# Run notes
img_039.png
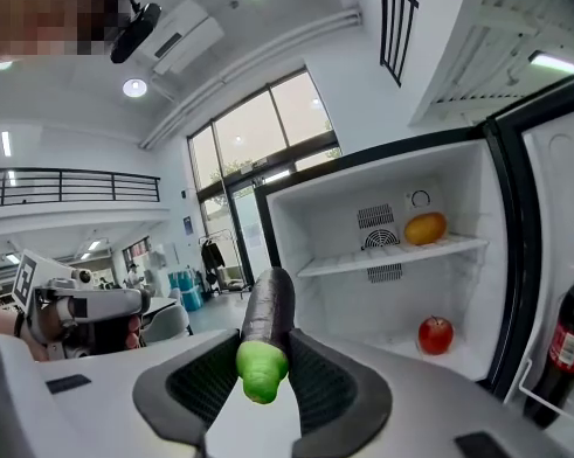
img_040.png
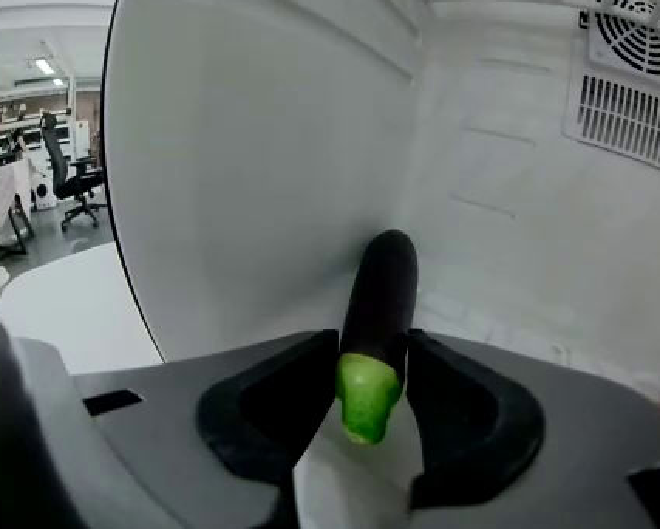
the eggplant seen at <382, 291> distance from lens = 11cm
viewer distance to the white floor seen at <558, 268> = 13cm
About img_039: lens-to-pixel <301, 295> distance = 34cm
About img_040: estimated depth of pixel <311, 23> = 7cm
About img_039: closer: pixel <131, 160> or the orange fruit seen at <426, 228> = the orange fruit seen at <426, 228>
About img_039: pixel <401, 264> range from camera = 42cm
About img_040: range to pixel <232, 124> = 8cm
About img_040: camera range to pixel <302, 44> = 8cm
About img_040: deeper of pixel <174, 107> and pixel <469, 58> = pixel <469, 58>
